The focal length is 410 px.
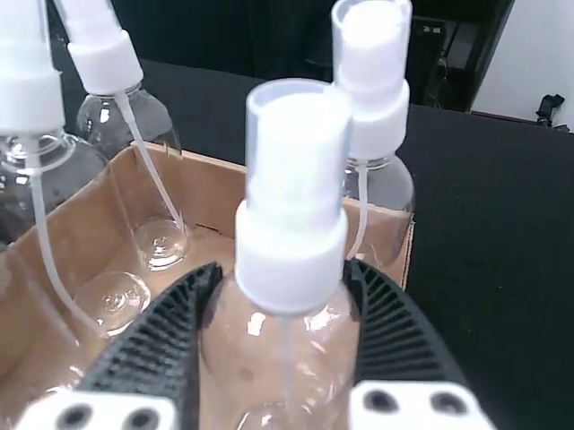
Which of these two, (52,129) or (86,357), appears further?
(86,357)

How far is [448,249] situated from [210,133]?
0.590 feet

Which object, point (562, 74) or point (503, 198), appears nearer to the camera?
point (503, 198)

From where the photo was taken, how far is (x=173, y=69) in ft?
1.188

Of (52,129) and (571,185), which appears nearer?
(52,129)

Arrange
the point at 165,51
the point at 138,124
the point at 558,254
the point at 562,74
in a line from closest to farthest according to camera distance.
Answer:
the point at 138,124
the point at 558,254
the point at 165,51
the point at 562,74

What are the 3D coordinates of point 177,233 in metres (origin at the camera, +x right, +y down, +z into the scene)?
(-0.057, 0.012, 0.224)

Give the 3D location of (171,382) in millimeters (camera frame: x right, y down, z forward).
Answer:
(-23, 36, 84)

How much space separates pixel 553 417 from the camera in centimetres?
17.3

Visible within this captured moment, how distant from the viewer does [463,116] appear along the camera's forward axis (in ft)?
1.071

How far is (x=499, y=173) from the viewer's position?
0.924 feet

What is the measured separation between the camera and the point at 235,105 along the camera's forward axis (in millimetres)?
324

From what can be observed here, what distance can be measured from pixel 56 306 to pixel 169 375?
135 mm

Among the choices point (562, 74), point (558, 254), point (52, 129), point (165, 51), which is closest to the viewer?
point (52, 129)

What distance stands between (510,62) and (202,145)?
136.2 cm

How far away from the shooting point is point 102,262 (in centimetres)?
21.3

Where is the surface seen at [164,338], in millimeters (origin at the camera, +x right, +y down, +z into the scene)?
(-27, 30, 95)

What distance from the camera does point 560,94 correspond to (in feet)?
4.191

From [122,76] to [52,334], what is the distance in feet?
0.406

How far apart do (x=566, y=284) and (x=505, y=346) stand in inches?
2.31

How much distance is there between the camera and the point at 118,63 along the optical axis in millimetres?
154

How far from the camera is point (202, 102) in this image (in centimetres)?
32.6

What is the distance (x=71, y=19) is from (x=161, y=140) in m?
0.055
